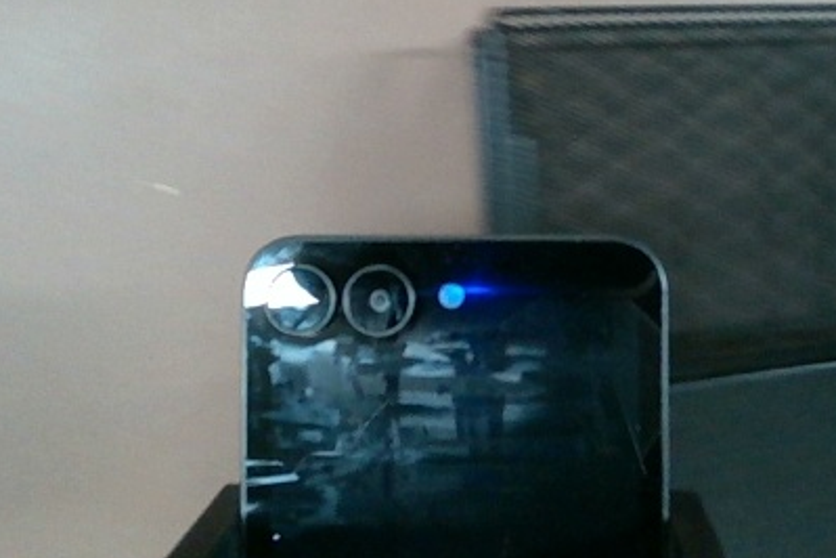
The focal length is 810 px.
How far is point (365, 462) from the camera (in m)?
0.140
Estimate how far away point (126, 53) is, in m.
0.366
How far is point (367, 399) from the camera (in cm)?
14.1
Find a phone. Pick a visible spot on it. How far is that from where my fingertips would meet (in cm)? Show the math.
Where the fingertips would meet: at (467, 521), depth ≈ 16.4 cm
Phone: at (457, 494), depth ≈ 14.0 cm
Ahead = object depth − fingertip depth = 14.0 − 16.4 = -2.4 cm
Right of the fingertips ≈ 0.0 cm
Down from the fingertips ≈ -1.3 cm
Distance = √(ahead² + right² + down²) = √((-2.4)² + 0.0² + (-1.3)²) = 2.7 cm
